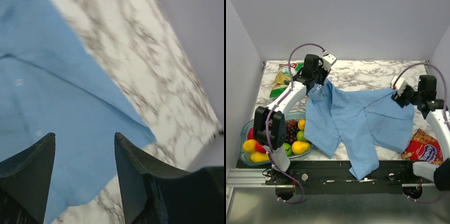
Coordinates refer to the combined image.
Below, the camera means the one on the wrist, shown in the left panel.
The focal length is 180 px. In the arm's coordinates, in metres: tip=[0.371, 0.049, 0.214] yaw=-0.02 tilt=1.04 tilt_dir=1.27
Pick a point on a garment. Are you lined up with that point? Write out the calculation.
Garment: pixel (11, 93)
Where the gripper would land, going straight down: (40, 135)
Gap right in the image ≈ -0.050 m
Gap up in the image ≈ 0.071 m
Image right, in the arm's axes = (cos(yaw), sin(yaw)) = (cos(-0.02), sin(-0.02)) = (1.000, -0.020)
Image up, in the arm's axes = (-sin(yaw), cos(yaw)) = (0.020, 1.000)
Move = gap right · image right + gap up · image up = -0.050 · (1.000, -0.020) + 0.071 · (0.020, 1.000) = (-0.049, 0.072) m
New position = tip + move = (0.371, 0.049) + (-0.049, 0.072) = (0.322, 0.121) m
Length of the move = √((-0.049)² + 0.072²) = 0.087 m
Lined up (within 0.02 m)? 0.087 ≥ 0.02, so no
